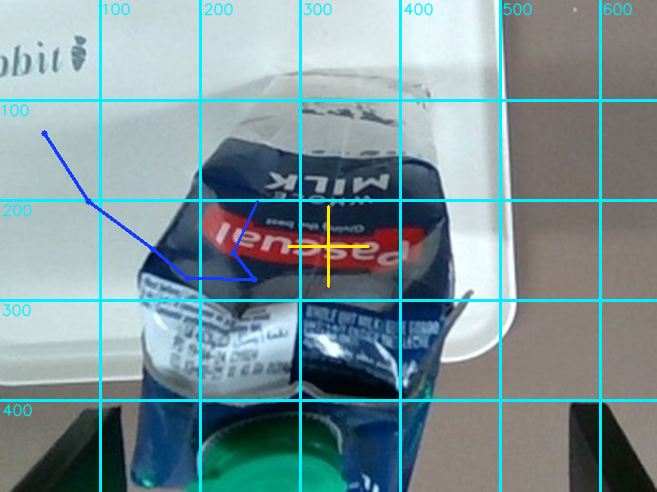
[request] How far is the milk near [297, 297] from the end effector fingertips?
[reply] 2.8 cm
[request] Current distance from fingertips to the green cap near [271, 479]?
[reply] 2.0 cm
